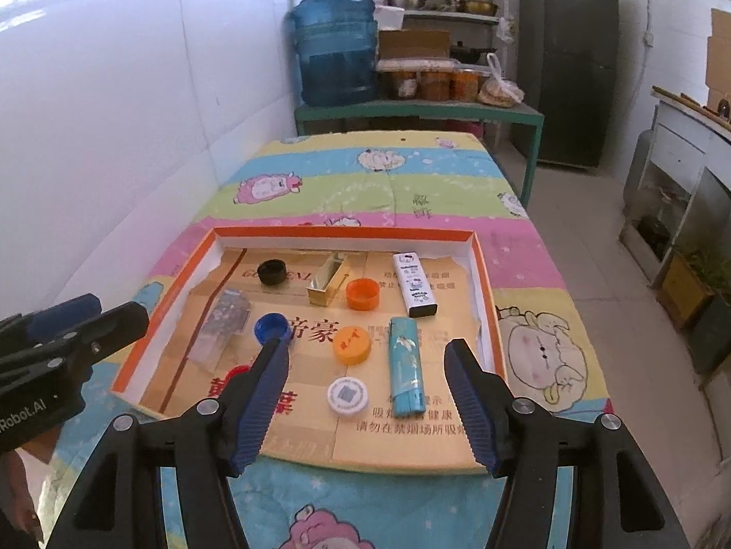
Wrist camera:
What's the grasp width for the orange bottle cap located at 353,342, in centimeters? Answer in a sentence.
The breadth of the orange bottle cap located at 353,342 is about 2.9cm.

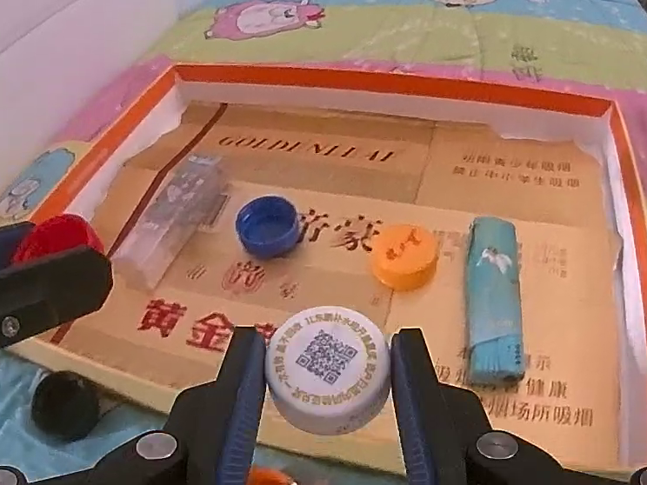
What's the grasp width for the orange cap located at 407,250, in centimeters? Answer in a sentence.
The breadth of the orange cap located at 407,250 is about 2.9cm.

